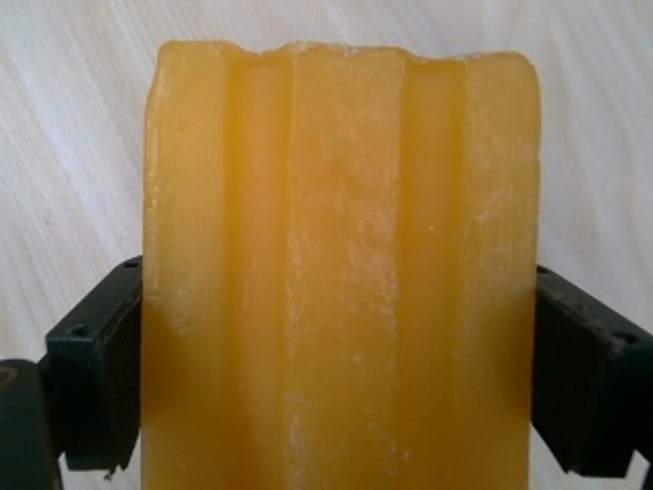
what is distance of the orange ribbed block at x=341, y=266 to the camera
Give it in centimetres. 7.1
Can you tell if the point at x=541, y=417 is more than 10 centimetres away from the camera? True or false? false
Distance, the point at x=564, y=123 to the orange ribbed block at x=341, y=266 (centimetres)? 11.1
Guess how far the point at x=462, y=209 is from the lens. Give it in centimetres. 7.4
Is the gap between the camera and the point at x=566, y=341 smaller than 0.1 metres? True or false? true
